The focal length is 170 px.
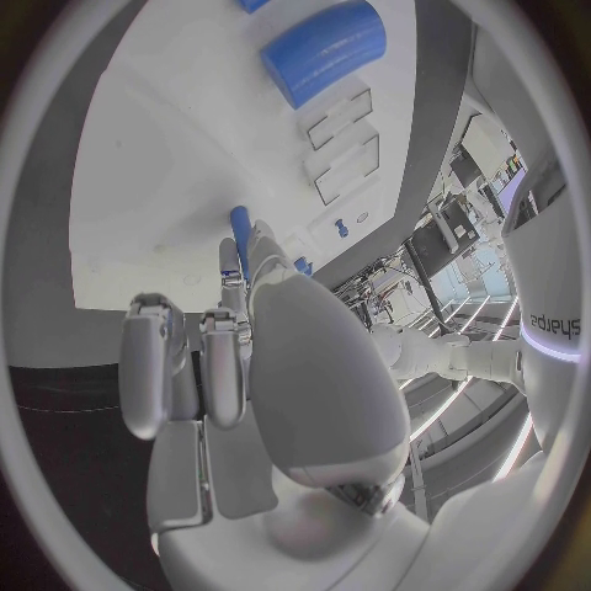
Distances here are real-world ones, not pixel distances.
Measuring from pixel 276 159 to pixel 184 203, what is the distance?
0.262 ft

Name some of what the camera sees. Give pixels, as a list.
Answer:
- slim blue peg (240,238)

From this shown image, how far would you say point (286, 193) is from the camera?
0.496 ft

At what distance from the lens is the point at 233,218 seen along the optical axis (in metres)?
0.138

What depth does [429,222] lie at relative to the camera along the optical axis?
3.444 ft

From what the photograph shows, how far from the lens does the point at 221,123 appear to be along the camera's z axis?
0.253 feet

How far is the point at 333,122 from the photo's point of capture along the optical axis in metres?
0.101

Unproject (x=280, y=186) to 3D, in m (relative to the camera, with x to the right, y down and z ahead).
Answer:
(-0.010, -0.080, 0.141)

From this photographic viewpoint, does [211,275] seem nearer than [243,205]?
No

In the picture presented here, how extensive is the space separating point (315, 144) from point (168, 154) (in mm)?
108

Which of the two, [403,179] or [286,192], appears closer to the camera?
[286,192]

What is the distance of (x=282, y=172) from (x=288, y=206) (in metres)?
0.038

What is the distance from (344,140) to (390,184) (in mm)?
139

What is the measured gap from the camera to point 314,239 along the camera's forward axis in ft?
0.800

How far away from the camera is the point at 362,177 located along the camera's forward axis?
0.155 m

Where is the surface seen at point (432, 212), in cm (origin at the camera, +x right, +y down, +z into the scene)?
(107.7, -50.0, 92.4)

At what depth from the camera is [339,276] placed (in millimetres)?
529
